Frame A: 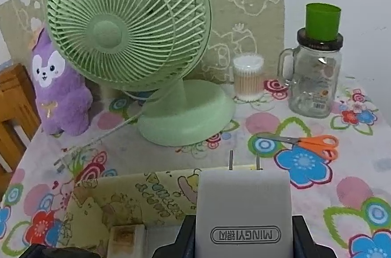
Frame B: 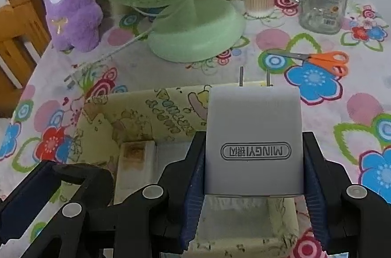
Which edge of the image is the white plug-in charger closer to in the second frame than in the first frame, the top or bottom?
top
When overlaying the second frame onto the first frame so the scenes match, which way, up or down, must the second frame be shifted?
down
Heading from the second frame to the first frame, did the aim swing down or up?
up
